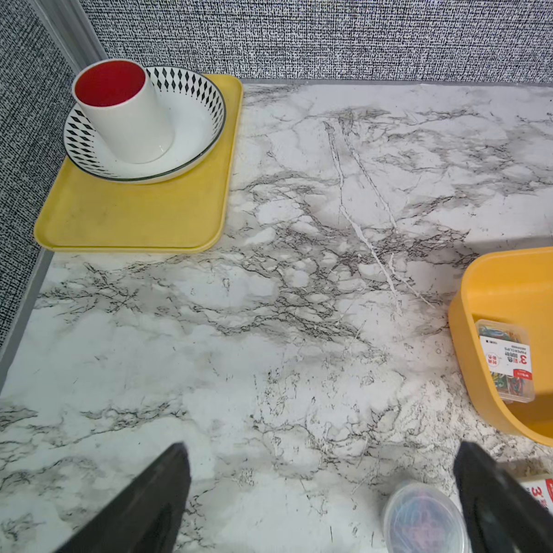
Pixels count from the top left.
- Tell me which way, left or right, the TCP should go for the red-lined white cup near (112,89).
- Left.
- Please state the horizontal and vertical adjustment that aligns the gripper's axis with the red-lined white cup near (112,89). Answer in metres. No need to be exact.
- Left: 0.24 metres; up: 0.11 metres.
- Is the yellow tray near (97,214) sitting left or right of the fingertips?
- Left.
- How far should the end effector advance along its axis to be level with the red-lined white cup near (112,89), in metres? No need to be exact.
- 0.36 metres.
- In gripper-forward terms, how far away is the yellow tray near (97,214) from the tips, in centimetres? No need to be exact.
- 31 centimetres.
